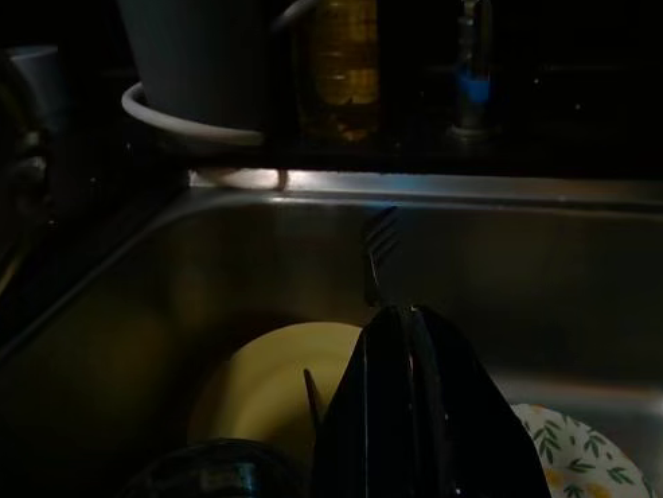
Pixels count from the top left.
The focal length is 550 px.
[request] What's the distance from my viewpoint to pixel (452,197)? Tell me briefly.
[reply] 16.6 inches or so.
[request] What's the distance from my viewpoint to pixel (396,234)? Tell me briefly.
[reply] 17.1 inches or so.
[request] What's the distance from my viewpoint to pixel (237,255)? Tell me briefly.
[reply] 18.0 inches or so.
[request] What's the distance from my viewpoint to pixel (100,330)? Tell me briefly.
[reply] 14.5 inches or so.
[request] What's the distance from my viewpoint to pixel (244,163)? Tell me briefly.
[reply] 18.2 inches or so.
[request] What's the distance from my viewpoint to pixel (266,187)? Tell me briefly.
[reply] 18.0 inches or so.
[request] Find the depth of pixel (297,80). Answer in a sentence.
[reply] I'd estimate 18.7 inches.
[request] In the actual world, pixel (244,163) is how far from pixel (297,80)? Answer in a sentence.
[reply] My estimate is 3.5 inches.
